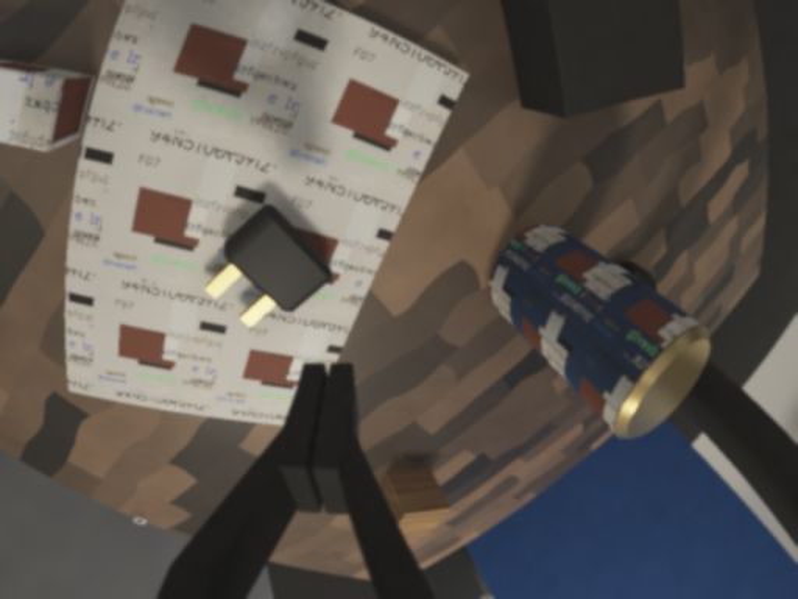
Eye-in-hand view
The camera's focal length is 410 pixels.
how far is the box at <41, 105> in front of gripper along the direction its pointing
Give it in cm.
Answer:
2.7 cm.
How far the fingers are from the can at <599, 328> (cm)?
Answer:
11.8 cm.
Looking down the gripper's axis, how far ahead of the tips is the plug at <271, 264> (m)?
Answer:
0.059 m.
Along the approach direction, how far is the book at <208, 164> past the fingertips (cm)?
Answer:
6.8 cm.
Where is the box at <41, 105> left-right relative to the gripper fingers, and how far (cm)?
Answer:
Left: 10.2 cm.
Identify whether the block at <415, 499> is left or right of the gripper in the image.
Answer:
Right.
